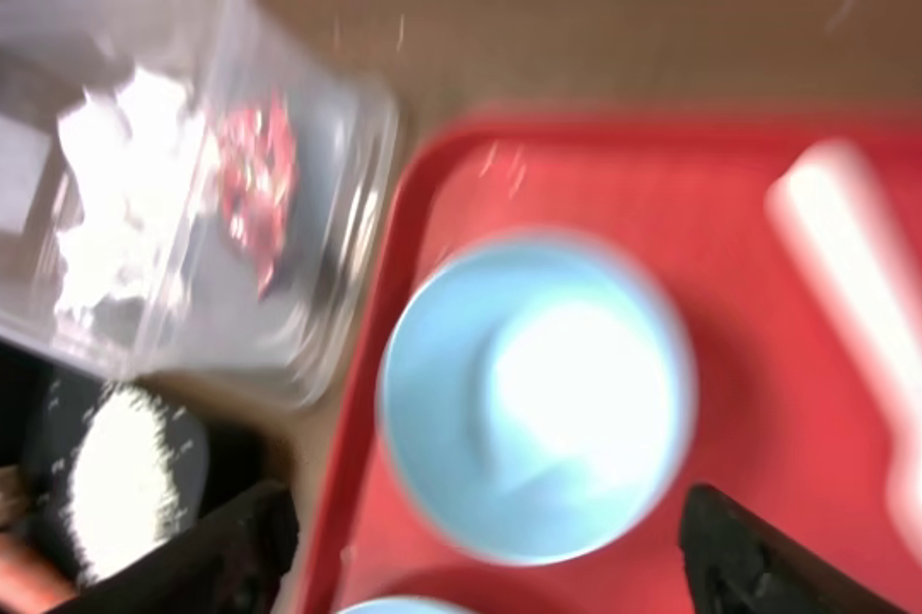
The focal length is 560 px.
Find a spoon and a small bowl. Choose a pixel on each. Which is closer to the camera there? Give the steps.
Spoon: at (892, 343), depth ≈ 18.7 cm
Small bowl: at (533, 401), depth ≈ 24.5 cm
Comparison: 18.7 < 24.5
Closer: spoon
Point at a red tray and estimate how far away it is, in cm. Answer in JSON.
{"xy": [746, 190], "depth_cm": 22.3}
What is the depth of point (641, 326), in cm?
21.0
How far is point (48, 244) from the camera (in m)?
0.428
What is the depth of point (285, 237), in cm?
29.4
